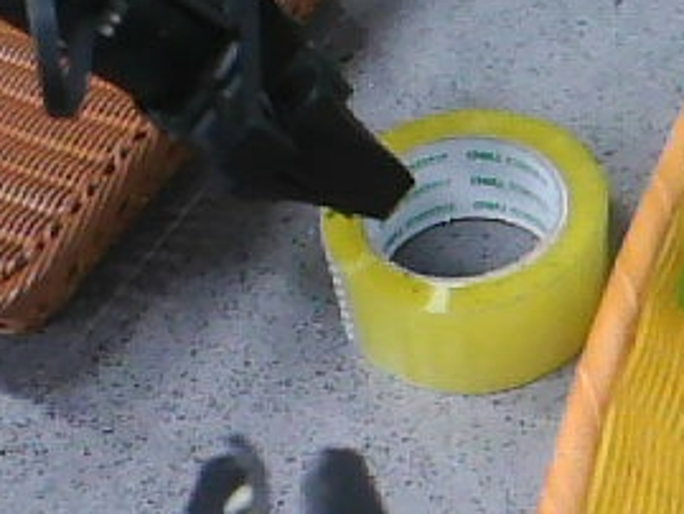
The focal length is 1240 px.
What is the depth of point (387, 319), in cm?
46.6
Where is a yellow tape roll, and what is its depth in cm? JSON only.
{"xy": [492, 332], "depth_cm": 45.1}
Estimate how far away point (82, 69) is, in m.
0.392
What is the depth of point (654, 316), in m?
0.415
